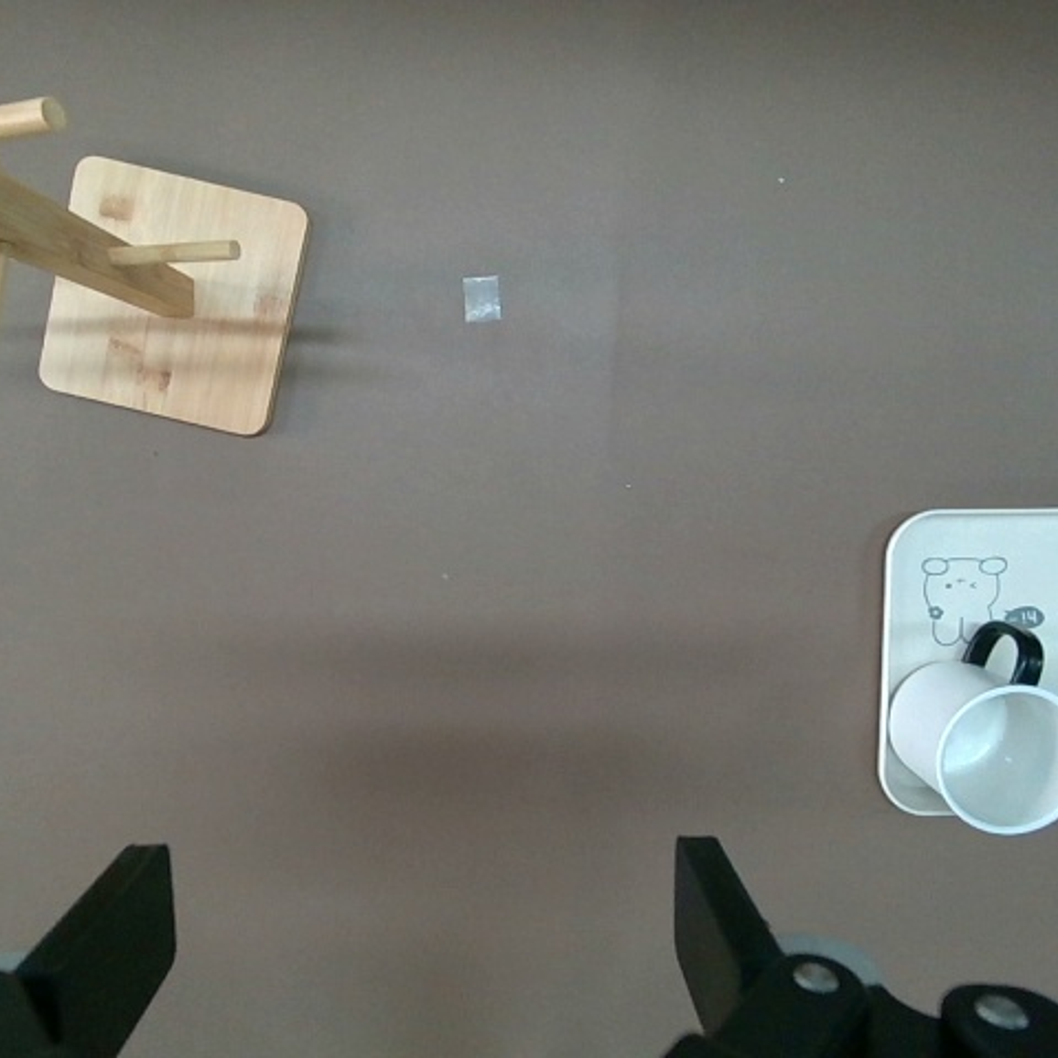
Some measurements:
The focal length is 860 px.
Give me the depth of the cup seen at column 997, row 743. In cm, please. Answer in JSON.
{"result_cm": 57.8}
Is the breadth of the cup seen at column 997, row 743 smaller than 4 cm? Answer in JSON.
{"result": false}
